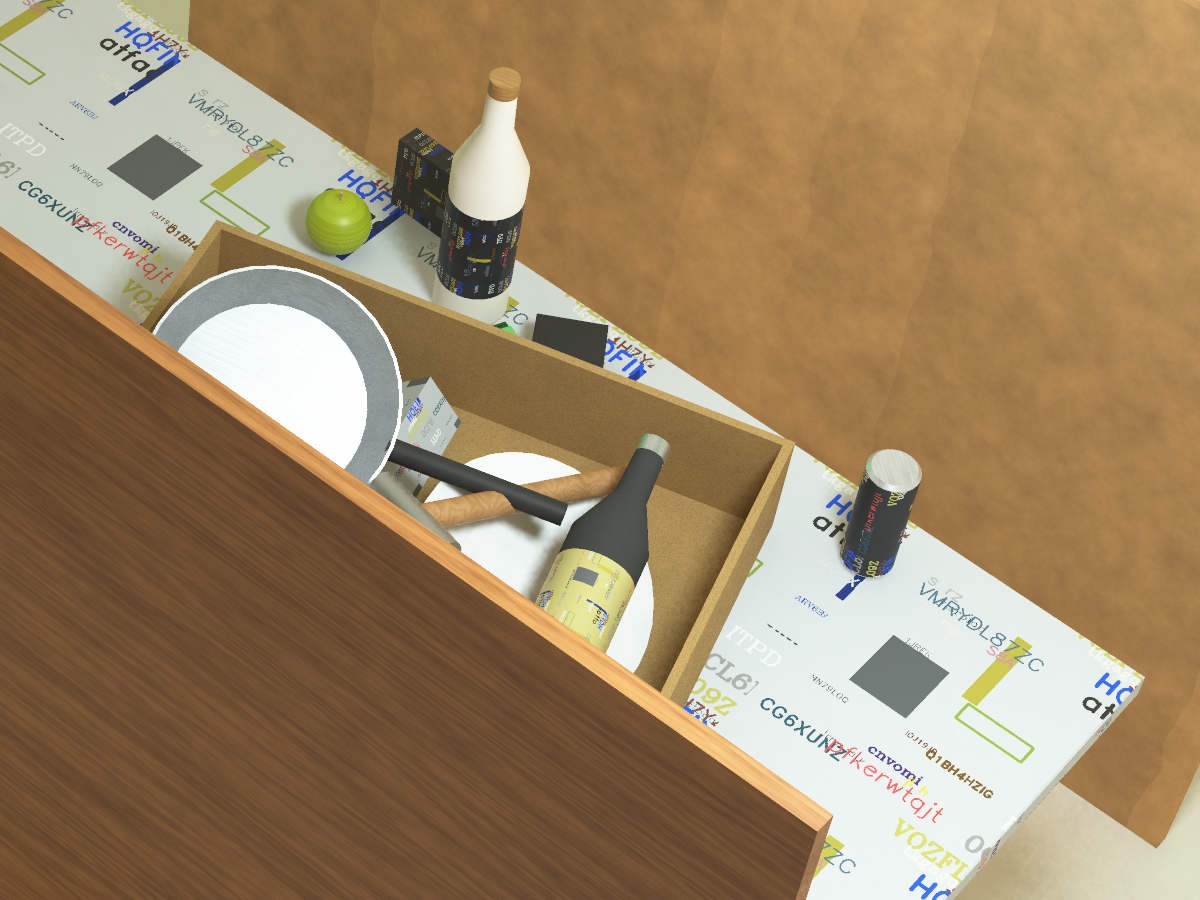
**Question:** Give the depth of the bottle at <484, 209> relative to the camera. Give it in cm. A rough figure will do. Return JSON.
**Answer:** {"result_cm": 320}

**Question:** At what distance from the camera does the surface at <559, 380> appear? Give it in cm. A rough figure will do. Return JSON.
**Answer:** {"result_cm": 316}

**Question:** How far is it from the bottle at <484, 209> over to the box at <422, 179>? Give it in cm. A rough figure will do. Return JSON.
**Answer:** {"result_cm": 18}

**Question:** I want to know how far the box at <422, 179> is from the camera. Give it in cm. A rough figure will do. Return JSON.
**Answer:** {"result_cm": 336}

**Question:** What's the depth of the can at <880, 513> in this frame? Give it in cm. A rough figure will do. Return JSON.
**Answer:** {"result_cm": 310}

**Question:** Give me the depth of the surface at <605, 134>. Give it in cm. A rough figure will do. Return JSON.
**Answer:** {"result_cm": 369}

**Question:** How far away from the viewer does the surface at <345, 451> sit? Give it in cm. A rough figure will do. Return JSON.
**Answer:** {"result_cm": 304}

